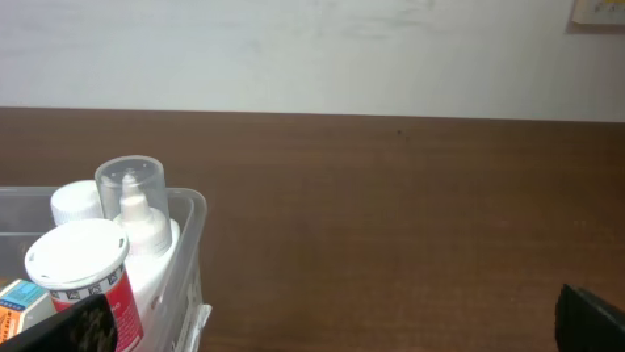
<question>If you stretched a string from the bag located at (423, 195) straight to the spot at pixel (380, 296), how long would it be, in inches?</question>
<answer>no bag visible</answer>
<question>Work out how far the spot at pixel (357, 159) is from the camera's viewpoint. In inches, please.</question>
<answer>20.2 inches</answer>
